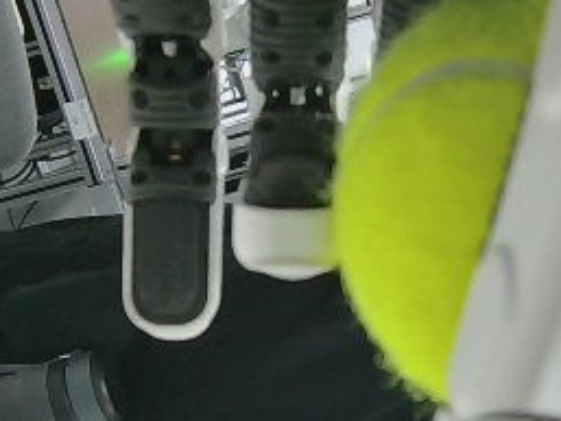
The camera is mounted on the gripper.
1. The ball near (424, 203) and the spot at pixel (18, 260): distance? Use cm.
113.8 centimeters
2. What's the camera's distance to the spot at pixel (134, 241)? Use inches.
7.8 inches
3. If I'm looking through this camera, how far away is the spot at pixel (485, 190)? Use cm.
10.4 centimeters
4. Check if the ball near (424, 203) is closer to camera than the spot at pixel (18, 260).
yes
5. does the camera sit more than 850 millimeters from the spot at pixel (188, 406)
yes
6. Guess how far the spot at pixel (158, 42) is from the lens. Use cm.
17.5 centimeters
